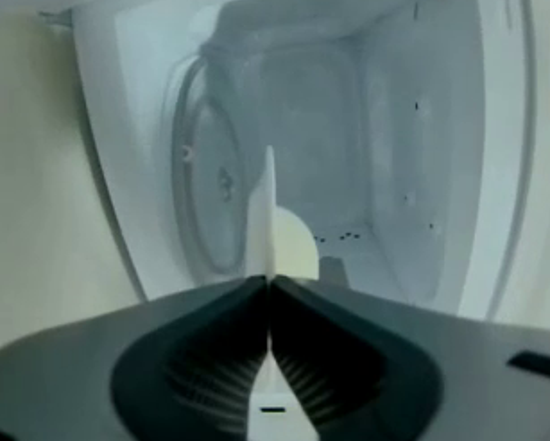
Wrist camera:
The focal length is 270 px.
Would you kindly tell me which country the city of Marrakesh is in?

Morocco

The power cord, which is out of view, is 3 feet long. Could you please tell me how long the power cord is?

The power cord is 3 feet long.

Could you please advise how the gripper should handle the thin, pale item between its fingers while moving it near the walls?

Hold it steady and move slowly.

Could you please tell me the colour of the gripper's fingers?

Black or very dark grey

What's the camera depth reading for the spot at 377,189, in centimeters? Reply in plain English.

Depth: 34.5 cm.

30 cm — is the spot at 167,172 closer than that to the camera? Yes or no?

Yes.

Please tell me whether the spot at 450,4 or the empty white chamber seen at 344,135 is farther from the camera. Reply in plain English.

The empty white chamber seen at 344,135 is deeper.

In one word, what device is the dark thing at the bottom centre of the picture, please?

Gripper

